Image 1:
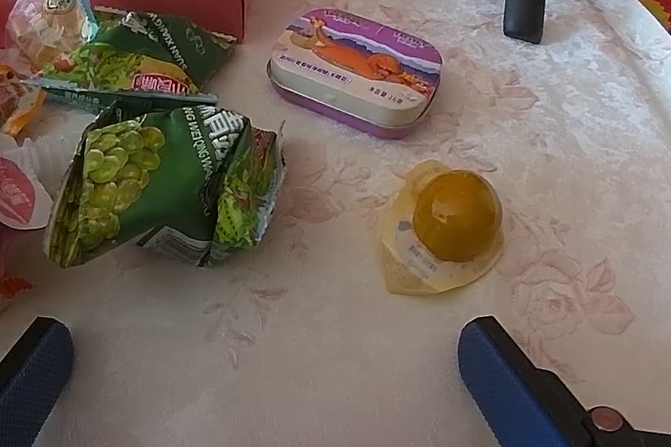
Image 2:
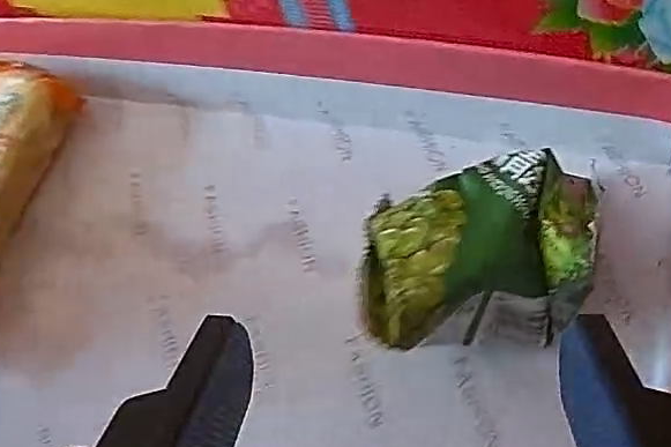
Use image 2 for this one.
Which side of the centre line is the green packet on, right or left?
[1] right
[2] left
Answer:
1
